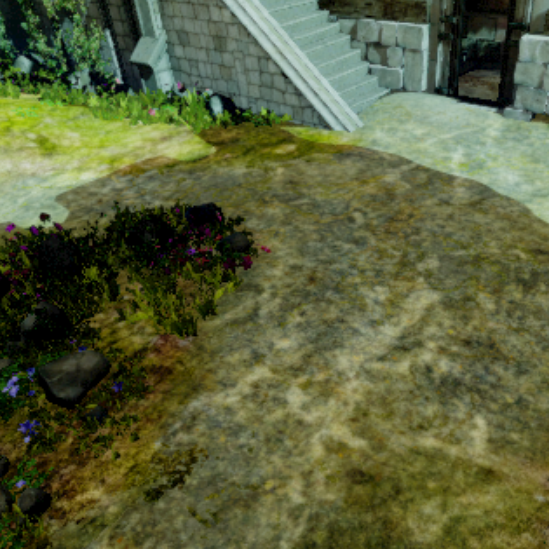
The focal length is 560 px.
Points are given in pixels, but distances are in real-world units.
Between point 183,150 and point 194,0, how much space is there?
3.38 m

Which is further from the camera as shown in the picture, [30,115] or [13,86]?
[13,86]

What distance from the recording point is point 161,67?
13.4 metres

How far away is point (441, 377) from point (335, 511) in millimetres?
1858

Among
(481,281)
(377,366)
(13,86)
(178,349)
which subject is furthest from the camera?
(13,86)

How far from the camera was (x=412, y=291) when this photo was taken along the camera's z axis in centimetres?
648

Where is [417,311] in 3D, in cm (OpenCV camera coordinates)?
(167, 43, 620)

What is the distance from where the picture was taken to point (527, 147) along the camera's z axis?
9.79 meters

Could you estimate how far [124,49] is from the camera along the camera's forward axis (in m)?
14.8

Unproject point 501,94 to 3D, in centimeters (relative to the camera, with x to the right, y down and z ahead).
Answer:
(467, -362, 1122)

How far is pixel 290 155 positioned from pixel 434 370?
5996mm

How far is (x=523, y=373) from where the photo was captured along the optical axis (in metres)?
5.31

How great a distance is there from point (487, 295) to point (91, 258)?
5031mm

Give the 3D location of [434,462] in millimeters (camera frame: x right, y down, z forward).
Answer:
(1372, 1604, 4447)

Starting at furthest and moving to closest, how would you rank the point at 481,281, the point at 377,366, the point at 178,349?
the point at 481,281 > the point at 178,349 > the point at 377,366

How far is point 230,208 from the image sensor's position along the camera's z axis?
881cm

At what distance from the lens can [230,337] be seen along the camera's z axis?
6.15 meters

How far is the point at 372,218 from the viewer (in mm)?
8099

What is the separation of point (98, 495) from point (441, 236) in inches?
206

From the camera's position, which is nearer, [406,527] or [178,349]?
[406,527]

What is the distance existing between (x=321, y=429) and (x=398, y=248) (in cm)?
326

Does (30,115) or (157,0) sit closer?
(30,115)

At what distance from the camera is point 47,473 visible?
16.0ft
